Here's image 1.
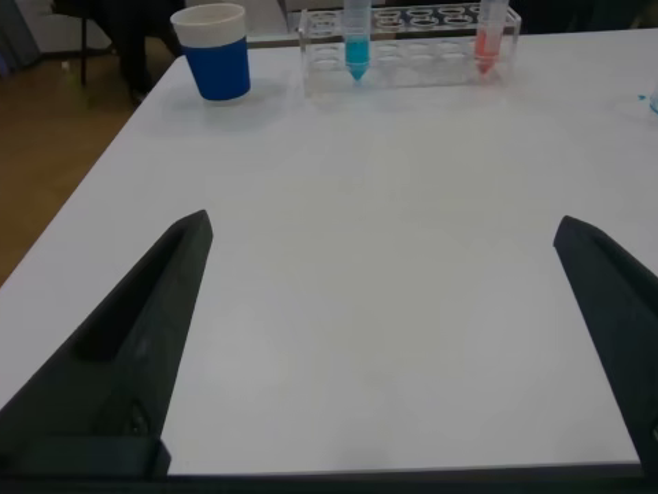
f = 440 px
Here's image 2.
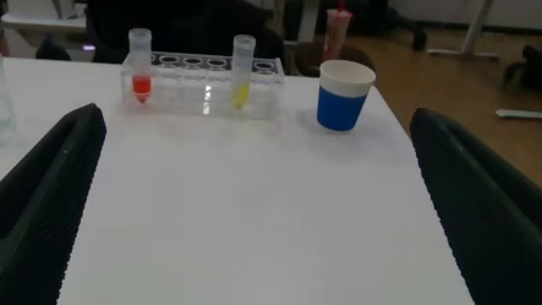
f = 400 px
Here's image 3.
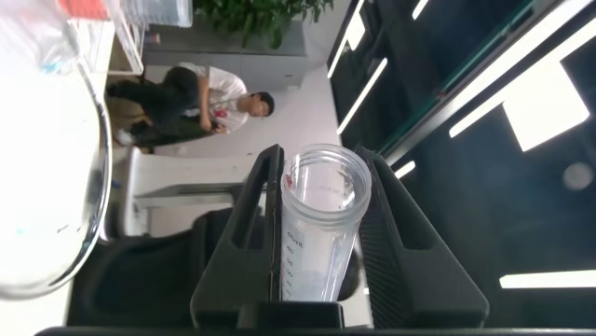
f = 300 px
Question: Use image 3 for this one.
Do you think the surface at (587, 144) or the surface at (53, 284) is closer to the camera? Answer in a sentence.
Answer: I'd say the surface at (53, 284).

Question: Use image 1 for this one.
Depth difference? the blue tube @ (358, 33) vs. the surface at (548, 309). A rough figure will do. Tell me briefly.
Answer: Something like 0.21 meters.

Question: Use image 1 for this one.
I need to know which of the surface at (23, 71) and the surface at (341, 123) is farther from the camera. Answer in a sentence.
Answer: It's the surface at (23, 71).

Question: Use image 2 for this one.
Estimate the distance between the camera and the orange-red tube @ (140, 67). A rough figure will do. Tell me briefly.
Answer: Maybe 0.55 meters.

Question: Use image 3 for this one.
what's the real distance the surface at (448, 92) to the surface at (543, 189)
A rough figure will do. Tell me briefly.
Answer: 1.20 meters

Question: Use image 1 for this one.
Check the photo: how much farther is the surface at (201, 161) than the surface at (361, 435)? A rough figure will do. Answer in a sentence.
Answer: The gap is 0.20 meters.

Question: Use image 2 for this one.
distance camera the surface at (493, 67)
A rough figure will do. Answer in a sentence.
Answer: It's roughly 2.94 meters from the lens.

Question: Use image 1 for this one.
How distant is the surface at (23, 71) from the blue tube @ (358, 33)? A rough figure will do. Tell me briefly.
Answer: Best guess: 3.02 meters.

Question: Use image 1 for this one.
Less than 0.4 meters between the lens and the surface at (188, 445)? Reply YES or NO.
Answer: YES

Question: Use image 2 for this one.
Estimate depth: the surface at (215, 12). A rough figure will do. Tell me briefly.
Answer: Roughly 1.11 meters from the viewpoint.

